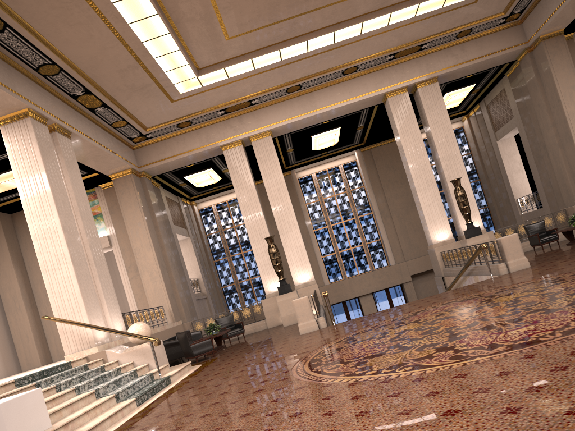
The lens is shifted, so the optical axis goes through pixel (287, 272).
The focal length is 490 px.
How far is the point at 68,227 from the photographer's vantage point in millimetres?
10767

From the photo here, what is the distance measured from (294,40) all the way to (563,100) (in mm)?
8725

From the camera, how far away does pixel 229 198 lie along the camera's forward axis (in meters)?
24.2

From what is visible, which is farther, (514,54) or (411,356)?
(514,54)

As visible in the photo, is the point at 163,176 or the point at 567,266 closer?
the point at 567,266

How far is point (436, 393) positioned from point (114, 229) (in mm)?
15149

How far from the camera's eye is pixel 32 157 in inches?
414

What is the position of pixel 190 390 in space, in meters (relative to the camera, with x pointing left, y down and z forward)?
(1.55, 1.88, 7.89)

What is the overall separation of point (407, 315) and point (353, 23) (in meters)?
8.47

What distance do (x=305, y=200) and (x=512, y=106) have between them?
972 centimetres

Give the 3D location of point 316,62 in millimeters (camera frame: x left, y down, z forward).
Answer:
(-863, -6276, 14760)

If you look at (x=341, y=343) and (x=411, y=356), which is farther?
(x=341, y=343)

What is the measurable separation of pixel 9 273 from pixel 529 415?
17.3 m

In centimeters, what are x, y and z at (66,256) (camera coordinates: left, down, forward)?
(466, -34, 1044)

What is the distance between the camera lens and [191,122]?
1628cm

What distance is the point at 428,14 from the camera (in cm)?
1387

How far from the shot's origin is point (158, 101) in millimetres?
14233

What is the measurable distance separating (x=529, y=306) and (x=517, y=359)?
2.55 metres

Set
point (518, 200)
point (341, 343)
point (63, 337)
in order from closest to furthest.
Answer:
point (341, 343)
point (63, 337)
point (518, 200)

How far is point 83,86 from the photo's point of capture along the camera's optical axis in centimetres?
1203

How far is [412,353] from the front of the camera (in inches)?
222

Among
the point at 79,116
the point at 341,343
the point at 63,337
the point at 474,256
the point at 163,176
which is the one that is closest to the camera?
the point at 341,343

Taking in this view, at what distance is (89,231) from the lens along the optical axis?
38.5 ft
